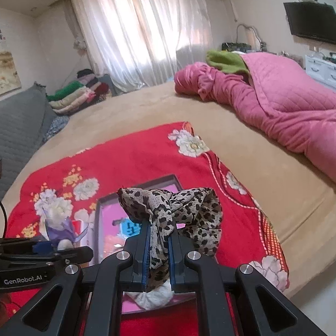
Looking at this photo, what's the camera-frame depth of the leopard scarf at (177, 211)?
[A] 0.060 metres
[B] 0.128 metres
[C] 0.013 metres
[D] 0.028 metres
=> B
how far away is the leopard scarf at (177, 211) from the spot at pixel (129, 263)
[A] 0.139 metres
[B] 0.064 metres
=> B
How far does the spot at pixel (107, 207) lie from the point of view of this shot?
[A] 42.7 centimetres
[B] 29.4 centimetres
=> A
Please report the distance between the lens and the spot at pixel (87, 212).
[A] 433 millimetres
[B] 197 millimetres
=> A
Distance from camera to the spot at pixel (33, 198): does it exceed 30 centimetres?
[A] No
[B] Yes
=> B
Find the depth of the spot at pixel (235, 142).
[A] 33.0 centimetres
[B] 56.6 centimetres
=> B
